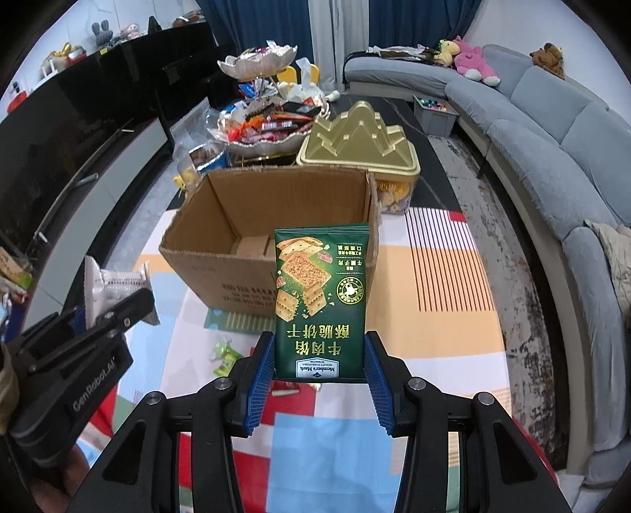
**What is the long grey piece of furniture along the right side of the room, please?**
A sofa

**Depth reading at the open cardboard box at (244, 221)? Give it in m. Just the number.**
0.387

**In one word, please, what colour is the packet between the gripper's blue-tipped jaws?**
Green

**Is the green cracker packet at (322, 299) less than 0.3 m out from the lens? Answer yes or no.**
yes

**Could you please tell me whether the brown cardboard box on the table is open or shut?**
The brown cardboard box is open.

